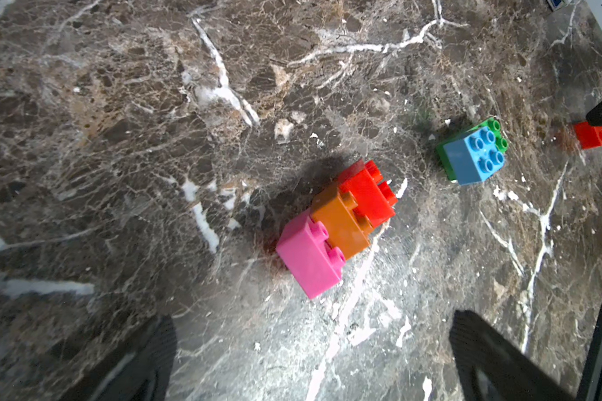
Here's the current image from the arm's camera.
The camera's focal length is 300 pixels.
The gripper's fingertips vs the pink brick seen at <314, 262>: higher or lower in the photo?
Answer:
Lower
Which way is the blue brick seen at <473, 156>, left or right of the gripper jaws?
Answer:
right
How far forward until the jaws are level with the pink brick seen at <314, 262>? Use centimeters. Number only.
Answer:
4.9
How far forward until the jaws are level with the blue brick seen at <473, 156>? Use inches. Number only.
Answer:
5.1
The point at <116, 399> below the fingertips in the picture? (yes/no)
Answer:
Yes
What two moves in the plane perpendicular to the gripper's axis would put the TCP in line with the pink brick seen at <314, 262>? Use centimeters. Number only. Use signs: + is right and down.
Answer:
[0.3, 2.4]
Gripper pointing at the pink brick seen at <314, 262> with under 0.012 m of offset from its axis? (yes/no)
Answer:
No
